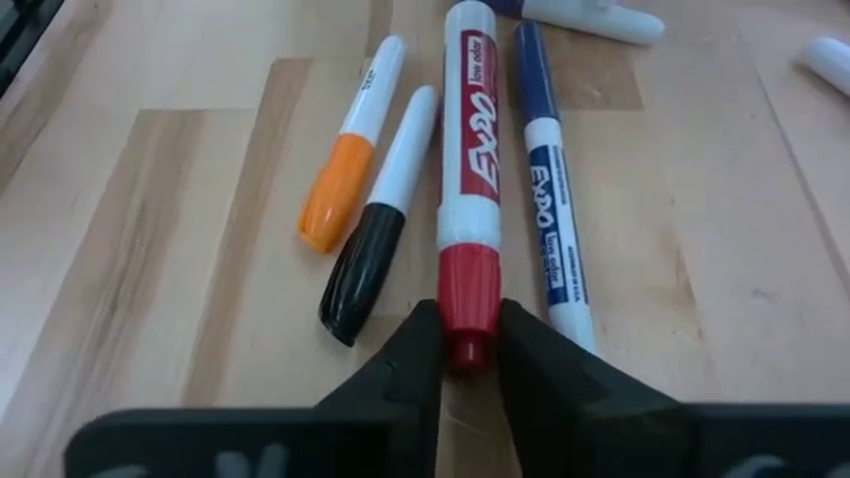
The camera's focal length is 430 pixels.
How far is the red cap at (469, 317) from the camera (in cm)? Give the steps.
Real size: about 2.9 cm
Edge pixels: (469, 244), (469, 371)
Size in pixels = 371 - 244 = 127 px
Distance = focal length * real size / size in pixels = 430 * 2.9 / 127 = 9.8 cm
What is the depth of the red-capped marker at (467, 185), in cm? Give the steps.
Real size: about 1.5 cm
Edge pixels: (442, 185), (498, 185)
Size in pixels = 498 - 442 = 56 px
Distance = focal length * real size / size in pixels = 430 * 1.5 / 56 = 11.5 cm
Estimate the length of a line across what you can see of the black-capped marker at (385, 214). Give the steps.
Real size: about 1.2 cm
Edge pixels: (365, 206), (404, 222)
Size in pixels = sqrt((404 - 365)^2 + (222 - 206)^2) = 42 px
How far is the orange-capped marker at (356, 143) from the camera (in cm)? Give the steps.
Real size: about 1.1 cm
Edge pixels: (338, 135), (372, 150)
Size in pixels = sqrt((372 - 338)^2 + (150 - 135)^2) = 37 px
Distance = focal length * real size / size in pixels = 430 * 1.1 / 37 = 12.8 cm
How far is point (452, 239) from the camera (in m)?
0.11
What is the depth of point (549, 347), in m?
0.08
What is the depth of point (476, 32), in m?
0.14
